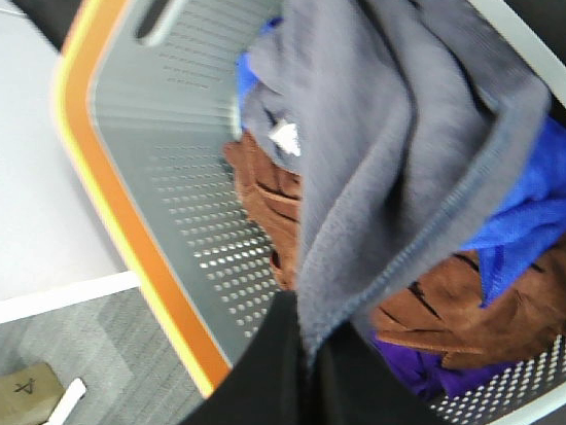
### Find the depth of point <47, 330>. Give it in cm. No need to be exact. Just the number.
199

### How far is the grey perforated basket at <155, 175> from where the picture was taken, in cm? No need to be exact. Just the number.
43

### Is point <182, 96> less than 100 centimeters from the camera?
Yep

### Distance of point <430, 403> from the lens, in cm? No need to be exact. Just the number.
39

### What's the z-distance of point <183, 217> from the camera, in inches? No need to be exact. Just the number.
16

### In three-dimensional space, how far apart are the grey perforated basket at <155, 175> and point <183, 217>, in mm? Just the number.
46

